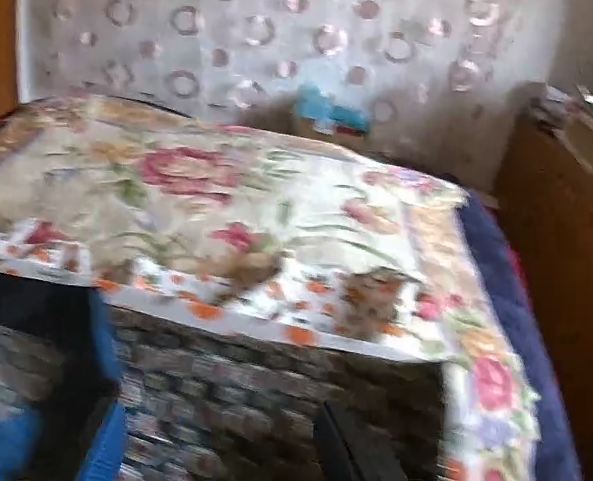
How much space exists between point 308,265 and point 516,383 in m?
0.433

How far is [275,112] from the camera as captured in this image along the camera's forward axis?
1881 millimetres

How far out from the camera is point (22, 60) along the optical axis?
173.6cm

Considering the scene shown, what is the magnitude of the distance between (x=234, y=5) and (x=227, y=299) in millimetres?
1469

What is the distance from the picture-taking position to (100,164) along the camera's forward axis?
3.007 feet

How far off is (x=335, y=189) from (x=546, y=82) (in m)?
1.433

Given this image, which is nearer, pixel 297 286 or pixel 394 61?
pixel 297 286

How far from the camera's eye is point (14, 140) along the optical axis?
923mm

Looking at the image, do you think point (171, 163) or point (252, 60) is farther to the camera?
point (252, 60)

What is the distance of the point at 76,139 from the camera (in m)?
0.995

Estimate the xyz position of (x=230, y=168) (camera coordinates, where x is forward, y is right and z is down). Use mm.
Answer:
(1028, -155, -175)

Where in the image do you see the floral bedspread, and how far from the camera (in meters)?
[223, 202], 0.895 meters

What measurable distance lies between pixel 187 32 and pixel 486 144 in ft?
4.649

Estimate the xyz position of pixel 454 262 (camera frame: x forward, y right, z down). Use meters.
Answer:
(0.915, 0.350, 0.040)

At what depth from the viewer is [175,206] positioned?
848mm

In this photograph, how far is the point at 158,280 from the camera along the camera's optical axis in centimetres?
65.7

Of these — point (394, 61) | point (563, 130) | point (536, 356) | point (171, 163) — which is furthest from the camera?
point (394, 61)

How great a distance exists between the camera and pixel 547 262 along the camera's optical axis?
56.51 inches
